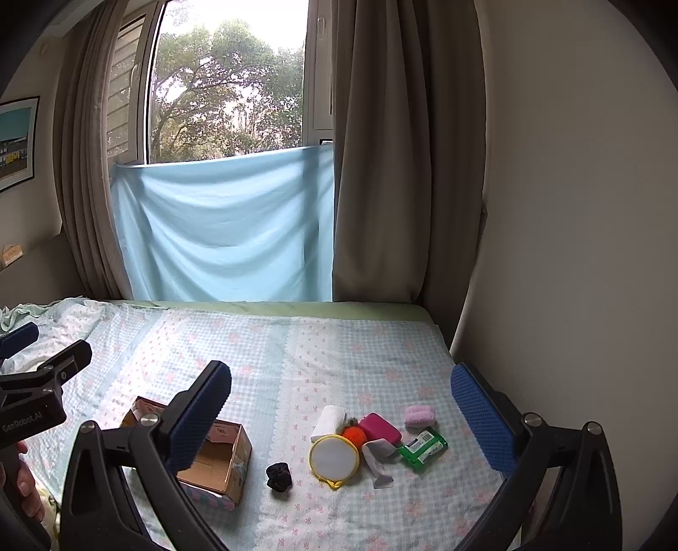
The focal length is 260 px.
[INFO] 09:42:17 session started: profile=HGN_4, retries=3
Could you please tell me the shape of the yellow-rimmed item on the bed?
Round, like a disc

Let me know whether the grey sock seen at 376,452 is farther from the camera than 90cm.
no

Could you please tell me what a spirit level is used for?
A spirit level is used to check whether a surface is perfectly horizontal or vertical.

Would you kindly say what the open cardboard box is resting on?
The open cardboard box is resting on the bed.

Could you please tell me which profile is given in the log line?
HGN_4

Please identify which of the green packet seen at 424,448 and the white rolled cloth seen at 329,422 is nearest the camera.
the green packet

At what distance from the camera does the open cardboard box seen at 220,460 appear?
45.3cm

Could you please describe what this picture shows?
The picture shows robot grippers over a bed with a patterned sheet, an open box and a few small items, in front of a curtained window with trees outside.

